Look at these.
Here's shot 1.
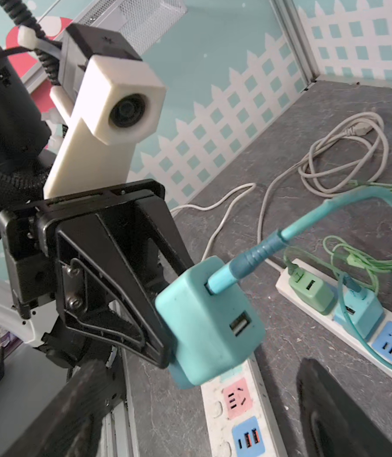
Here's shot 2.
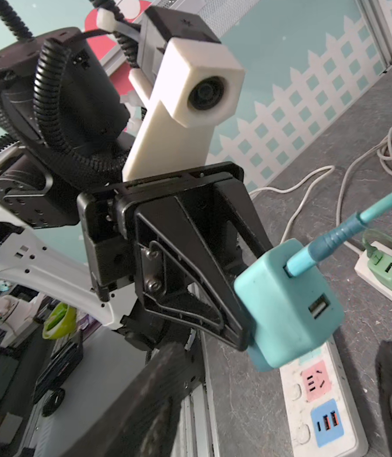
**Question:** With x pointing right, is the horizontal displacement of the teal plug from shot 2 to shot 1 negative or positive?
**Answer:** Negative

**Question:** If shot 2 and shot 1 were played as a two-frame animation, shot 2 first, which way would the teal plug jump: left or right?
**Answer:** Left

